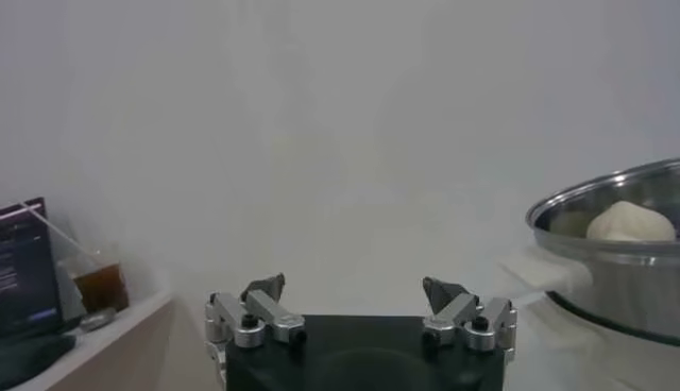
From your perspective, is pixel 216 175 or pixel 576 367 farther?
pixel 216 175

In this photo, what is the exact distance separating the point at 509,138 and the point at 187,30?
620mm

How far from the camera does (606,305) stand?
0.909 ft

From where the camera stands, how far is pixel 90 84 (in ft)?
2.16

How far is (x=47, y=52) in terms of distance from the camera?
25.91 inches

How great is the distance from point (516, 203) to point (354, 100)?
351 mm

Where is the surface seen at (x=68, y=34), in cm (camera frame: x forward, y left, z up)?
(65.3, 51.6, 30.6)

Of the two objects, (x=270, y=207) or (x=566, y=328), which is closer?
(x=566, y=328)

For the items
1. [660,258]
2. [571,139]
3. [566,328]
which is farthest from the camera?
[571,139]

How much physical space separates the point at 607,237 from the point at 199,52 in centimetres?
68.8

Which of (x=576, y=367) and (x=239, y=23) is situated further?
(x=239, y=23)

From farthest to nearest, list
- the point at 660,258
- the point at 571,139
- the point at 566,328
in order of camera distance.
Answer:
the point at 571,139
the point at 566,328
the point at 660,258

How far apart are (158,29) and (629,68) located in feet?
2.77

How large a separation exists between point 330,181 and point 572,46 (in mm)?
484

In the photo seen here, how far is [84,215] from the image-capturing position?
68.6 cm

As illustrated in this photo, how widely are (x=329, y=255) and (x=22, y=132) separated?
0.65 m

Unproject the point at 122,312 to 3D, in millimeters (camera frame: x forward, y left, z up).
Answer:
(624, 395, -209)

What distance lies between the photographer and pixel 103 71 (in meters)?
0.66

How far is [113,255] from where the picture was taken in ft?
2.19

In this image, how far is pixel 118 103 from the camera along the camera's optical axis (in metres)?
0.66

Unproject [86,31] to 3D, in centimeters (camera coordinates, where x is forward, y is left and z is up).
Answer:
(65.0, 48.0, 31.1)

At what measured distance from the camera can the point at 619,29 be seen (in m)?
0.59

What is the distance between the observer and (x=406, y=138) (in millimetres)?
636
